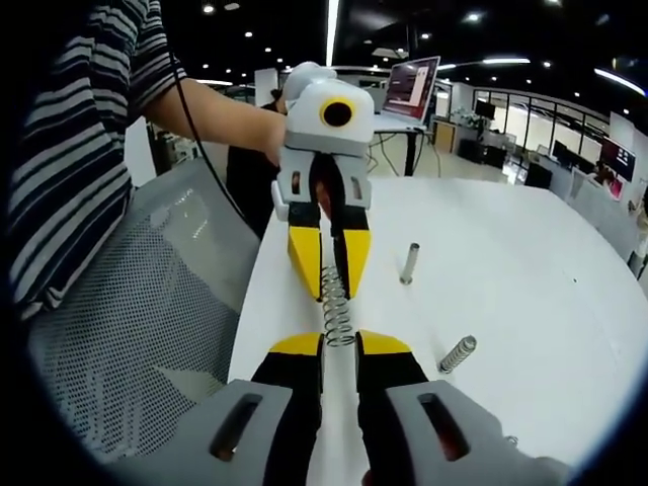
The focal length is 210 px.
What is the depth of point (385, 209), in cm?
42.9
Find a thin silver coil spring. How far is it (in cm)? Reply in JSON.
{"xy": [338, 331], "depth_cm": 12.0}
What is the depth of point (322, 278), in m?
0.14
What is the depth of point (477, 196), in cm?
49.4
